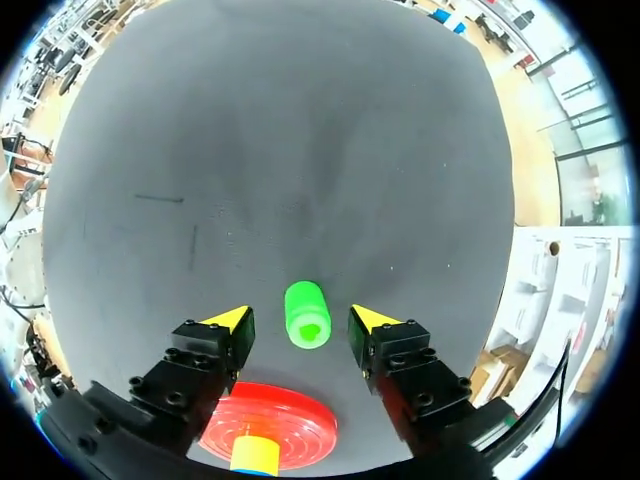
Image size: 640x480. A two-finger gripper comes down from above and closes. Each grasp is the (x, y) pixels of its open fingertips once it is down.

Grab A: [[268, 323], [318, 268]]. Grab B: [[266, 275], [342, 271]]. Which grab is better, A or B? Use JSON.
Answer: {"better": "A", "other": "slips"}

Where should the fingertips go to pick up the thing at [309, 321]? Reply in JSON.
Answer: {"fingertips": [[270, 309], [342, 304]]}

